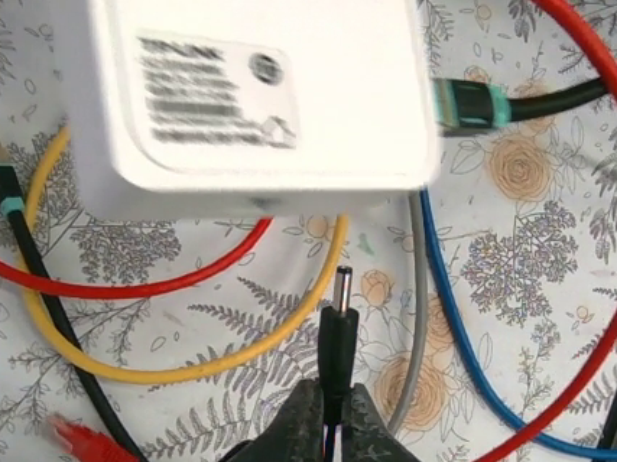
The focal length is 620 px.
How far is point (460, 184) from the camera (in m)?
0.350
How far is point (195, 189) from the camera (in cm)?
9.9
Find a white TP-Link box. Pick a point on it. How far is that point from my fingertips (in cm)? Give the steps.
Where the fingertips would meet: pixel (330, 397), depth ≈ 14.9 cm
White TP-Link box: pixel (249, 103), depth ≈ 10.5 cm
Forward = object depth - fingertip depth = 10.5 - 14.9 = -4.4 cm
Right of the fingertips ≈ -1.3 cm
Down from the fingertips ≈ -5.5 cm
Distance = √(forward² + right² + down²) = √((-4.4)² + (-1.3)² + (-5.5)²) = 7.2 cm
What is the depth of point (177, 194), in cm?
9.8
